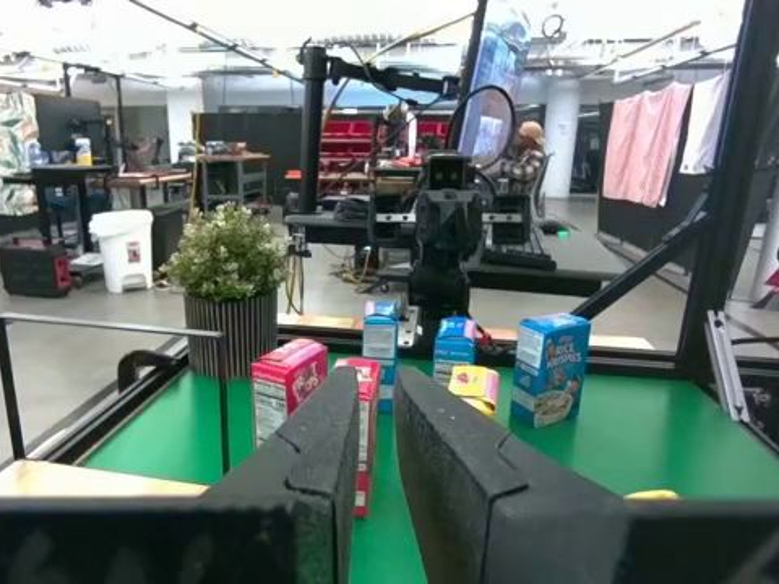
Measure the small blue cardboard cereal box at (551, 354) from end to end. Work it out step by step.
Actual size ≈ 12.9 cm
Opposite edges: (543, 425), (556, 315)
Size in the image = √((556 − 543)² + (425 − 315)²) = 111 px
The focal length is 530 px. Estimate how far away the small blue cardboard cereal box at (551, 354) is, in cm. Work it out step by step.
Distance = focal length × actual size ÷ size in the image = 530 × 12.9 ÷ 111 = 61.6 cm
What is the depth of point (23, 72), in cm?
524.4
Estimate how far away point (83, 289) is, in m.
4.154
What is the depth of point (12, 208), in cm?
563.1
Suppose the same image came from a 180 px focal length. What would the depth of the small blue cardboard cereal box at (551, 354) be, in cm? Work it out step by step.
Distance = focal length × actual size ÷ size in the image = 180 × 12.9 ÷ 111 = 20.9 cm
